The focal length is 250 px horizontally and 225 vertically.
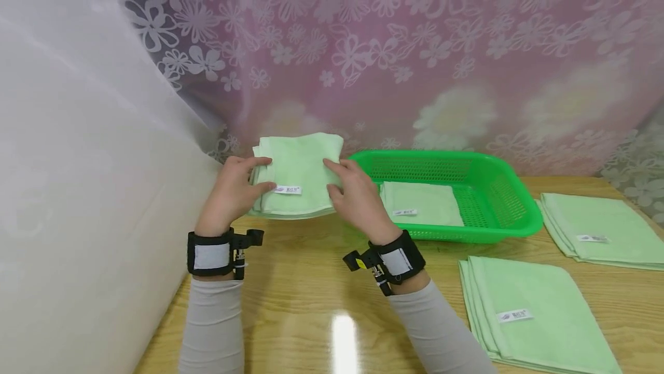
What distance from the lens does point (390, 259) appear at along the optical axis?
1.008ft

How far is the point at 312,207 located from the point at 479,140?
45.6 cm

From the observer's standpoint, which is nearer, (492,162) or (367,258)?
(367,258)

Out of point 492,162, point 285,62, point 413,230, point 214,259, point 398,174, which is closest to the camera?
point 214,259

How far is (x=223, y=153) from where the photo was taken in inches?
25.17

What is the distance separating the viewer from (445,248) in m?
0.526

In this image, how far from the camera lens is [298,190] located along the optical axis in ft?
1.449

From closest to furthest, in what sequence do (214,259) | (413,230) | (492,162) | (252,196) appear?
(214,259) < (252,196) < (413,230) < (492,162)

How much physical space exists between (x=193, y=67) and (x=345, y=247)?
483mm

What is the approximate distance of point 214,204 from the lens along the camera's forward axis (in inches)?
13.16

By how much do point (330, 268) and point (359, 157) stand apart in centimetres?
31.6

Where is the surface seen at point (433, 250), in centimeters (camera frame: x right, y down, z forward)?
(22.2, 14.6, 52.4)

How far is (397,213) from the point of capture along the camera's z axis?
578 mm

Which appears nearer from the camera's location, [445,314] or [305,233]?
[445,314]

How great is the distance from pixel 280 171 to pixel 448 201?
1.312ft

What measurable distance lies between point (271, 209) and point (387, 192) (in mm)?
323

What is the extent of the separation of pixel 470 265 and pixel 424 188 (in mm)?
216

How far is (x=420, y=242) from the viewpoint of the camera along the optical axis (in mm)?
537

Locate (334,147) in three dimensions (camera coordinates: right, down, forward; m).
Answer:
(0.013, -0.079, 0.451)

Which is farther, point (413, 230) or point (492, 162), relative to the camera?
point (492, 162)

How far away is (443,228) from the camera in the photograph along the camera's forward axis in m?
0.493

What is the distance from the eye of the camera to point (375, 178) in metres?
0.685

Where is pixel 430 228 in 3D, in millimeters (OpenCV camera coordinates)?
(204, 90, 495)
